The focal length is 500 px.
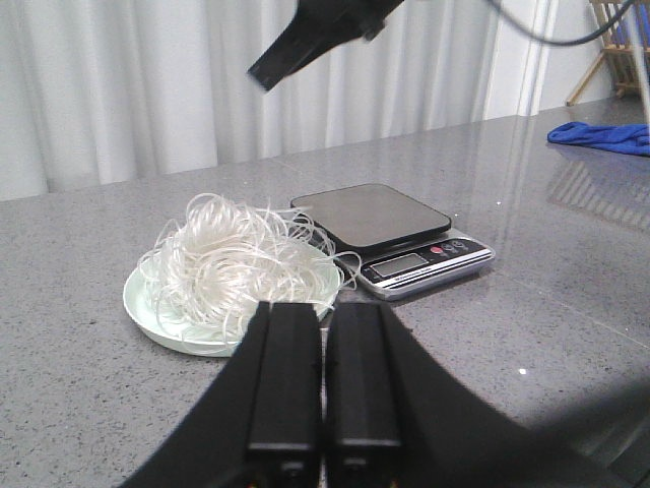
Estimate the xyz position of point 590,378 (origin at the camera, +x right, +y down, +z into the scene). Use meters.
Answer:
(0.189, 0.112, 0.359)

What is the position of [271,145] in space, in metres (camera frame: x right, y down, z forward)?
(-0.094, -0.131, 0.862)

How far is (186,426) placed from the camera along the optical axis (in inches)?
2.80

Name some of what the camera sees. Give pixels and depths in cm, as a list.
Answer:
- blue cloth (604, 138): 94.8 cm
- scale (392, 228): 50.7 cm
- plate (193, 337): 37.5 cm

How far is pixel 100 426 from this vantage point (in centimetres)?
31.0

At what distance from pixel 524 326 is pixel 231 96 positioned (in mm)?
590

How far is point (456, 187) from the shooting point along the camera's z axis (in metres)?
0.737

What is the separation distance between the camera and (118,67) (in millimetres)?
686

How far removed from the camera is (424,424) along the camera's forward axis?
0.228ft

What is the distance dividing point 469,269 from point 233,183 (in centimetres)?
38.7

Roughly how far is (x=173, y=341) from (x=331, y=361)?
0.292 metres

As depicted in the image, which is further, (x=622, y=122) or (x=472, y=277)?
(x=622, y=122)

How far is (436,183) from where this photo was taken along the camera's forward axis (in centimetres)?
75.0

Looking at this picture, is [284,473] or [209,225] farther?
[209,225]

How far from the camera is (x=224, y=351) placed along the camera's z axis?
1.171ft

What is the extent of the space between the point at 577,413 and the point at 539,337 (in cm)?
8.2

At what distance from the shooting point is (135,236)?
561 millimetres

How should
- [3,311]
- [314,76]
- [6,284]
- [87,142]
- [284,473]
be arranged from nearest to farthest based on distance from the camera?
[284,473] < [3,311] < [6,284] < [87,142] < [314,76]
